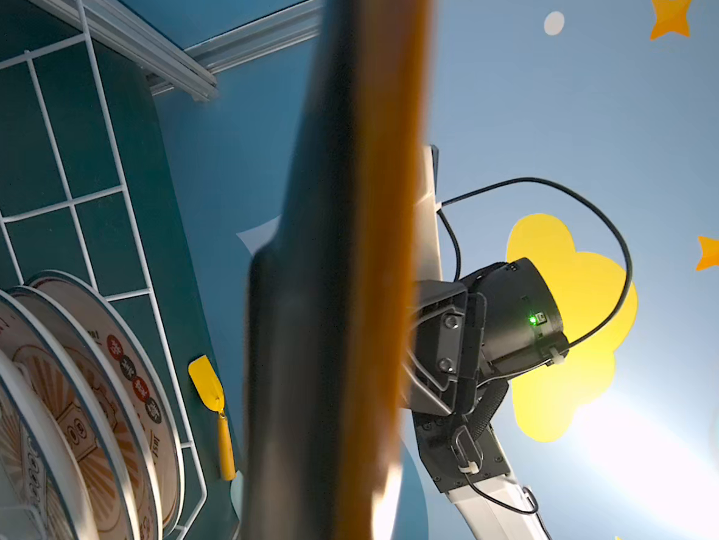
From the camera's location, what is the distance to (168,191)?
627mm

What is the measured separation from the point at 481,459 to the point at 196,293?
506 millimetres

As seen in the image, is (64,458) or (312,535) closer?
(312,535)

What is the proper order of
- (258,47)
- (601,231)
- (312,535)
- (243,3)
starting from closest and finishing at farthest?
(312,535) → (243,3) → (258,47) → (601,231)

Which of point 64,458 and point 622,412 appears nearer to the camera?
point 64,458

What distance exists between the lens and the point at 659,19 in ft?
2.205

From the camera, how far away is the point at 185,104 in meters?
0.666

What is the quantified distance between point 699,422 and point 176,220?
86.9 centimetres

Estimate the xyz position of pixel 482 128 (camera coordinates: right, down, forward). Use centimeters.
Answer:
(17.1, -18.9, 69.0)

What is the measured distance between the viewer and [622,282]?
71.4 centimetres

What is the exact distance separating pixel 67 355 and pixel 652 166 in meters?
0.765

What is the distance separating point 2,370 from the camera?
14.2 centimetres

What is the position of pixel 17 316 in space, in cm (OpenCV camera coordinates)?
(-17.1, 2.0, 17.4)

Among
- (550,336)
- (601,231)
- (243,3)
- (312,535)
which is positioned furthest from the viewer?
(601,231)

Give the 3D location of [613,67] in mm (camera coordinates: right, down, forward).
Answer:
(328, -247, 679)

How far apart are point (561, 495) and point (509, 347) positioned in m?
0.599

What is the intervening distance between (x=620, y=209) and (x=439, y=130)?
27.9cm

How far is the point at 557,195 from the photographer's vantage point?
0.701 meters

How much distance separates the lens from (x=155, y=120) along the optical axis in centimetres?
62.3

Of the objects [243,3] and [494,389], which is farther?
[243,3]

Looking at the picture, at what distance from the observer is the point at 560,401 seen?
29.09 inches

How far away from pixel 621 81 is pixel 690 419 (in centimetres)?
48.1

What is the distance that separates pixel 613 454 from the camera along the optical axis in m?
0.747
